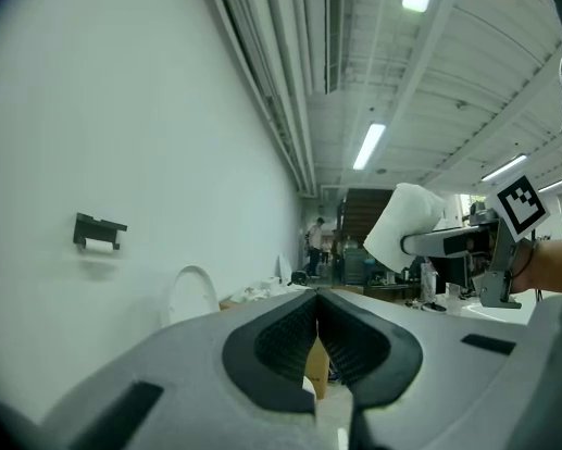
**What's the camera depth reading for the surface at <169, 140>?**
0.71 m

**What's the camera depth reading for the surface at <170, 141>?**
0.72 m

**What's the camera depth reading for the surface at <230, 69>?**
1.00 m

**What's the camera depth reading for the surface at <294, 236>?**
3.99 m

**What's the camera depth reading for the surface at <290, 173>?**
3.27 m

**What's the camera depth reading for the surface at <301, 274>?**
3.58 m

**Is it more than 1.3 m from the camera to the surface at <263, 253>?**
Yes

